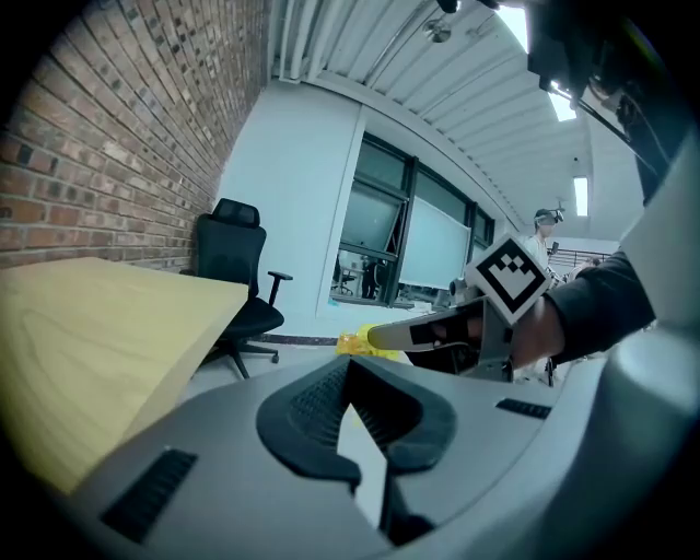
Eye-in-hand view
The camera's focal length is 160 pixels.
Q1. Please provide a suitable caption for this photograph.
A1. A wide-angle view from a gripper shows a room with a brick wall, a table and an office chair.

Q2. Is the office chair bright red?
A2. No, it is black.

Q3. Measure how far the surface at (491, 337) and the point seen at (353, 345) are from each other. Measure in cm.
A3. Taking depth into account, the surface at (491, 337) and the point seen at (353, 345) are 13.3 cm apart.

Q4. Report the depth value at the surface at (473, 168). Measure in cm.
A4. The distance between the lens and the surface at (473, 168) is 207.3 cm.

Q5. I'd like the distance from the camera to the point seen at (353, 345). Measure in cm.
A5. The depth at the point seen at (353, 345) is 17.5 cm.

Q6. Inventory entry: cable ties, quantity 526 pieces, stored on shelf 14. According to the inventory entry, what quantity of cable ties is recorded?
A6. The recorded quantity of cable ties is 526 pieces.

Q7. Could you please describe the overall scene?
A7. The photograph shows an indoor workspace seen through a fisheye lens, with a brick wall and a light wooden table on the left and a black office chair beside a pale wall. Dark-framed windows and a person wearing headgear appear in the background. In the foreground are dark gripper fingers, while a hand and a device bearing a square black-and-white marker are visible on the right.

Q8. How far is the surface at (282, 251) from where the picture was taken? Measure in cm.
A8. From where the picture was taken, the surface at (282, 251) is about 135.1 cm away.

